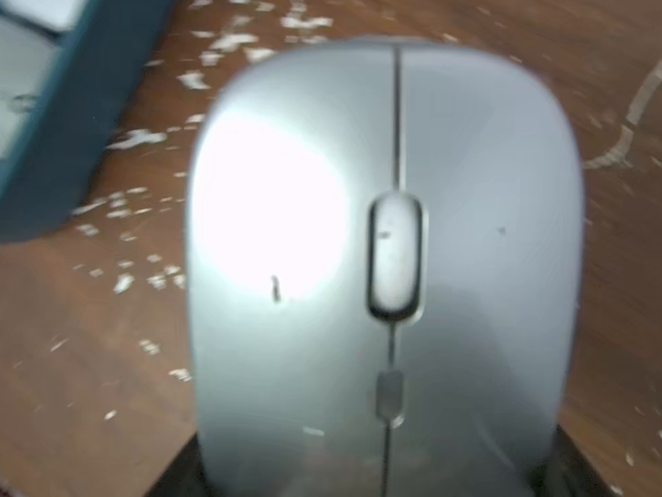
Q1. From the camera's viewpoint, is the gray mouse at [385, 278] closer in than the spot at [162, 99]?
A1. yes

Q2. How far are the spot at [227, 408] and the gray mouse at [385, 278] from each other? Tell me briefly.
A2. approx 1.2 in

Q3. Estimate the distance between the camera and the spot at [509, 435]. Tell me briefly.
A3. That's 2.8 in.

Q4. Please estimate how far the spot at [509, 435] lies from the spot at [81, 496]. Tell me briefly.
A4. roughly 9.7 in

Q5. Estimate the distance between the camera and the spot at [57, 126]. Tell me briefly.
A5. Somewhere near 7.7 in.

